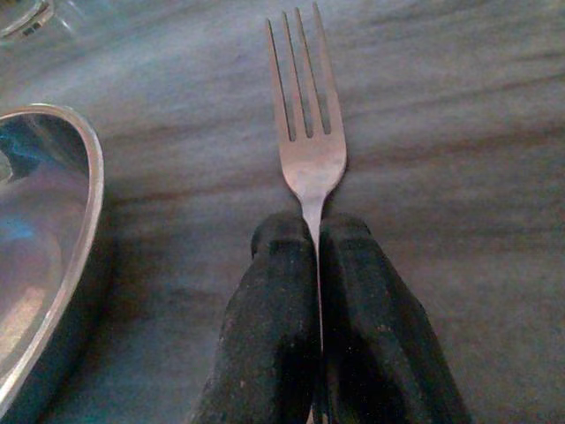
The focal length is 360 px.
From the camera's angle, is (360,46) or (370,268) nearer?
(370,268)

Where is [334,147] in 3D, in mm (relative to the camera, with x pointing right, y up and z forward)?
(19, 21, 123)

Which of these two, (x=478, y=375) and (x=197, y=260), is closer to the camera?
(x=478, y=375)

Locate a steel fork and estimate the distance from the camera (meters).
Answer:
(306, 150), 0.125 meters

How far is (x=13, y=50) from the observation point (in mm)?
298

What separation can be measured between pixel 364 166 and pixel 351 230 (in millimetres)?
33

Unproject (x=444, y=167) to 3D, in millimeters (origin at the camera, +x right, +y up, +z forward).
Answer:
(49, 12, 106)

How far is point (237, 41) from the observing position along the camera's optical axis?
7.04 inches

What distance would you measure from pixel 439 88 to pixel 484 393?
0.305 feet

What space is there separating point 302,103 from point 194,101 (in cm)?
5.6

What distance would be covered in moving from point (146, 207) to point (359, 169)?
83 mm

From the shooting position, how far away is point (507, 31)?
0.12 m

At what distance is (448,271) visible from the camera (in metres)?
0.09

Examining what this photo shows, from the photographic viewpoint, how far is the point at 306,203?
0.12 meters

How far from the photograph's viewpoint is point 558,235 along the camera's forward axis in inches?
3.39

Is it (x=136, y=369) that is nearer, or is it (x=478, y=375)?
(x=478, y=375)

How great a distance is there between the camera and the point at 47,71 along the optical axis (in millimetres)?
255

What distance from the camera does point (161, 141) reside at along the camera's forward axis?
15.9cm
